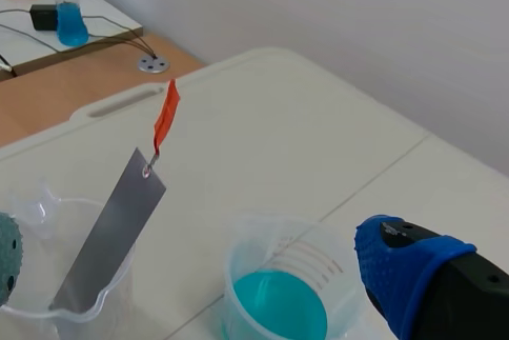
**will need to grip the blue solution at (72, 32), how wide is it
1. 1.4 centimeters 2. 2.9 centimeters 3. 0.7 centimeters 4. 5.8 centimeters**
4. 5.8 centimeters

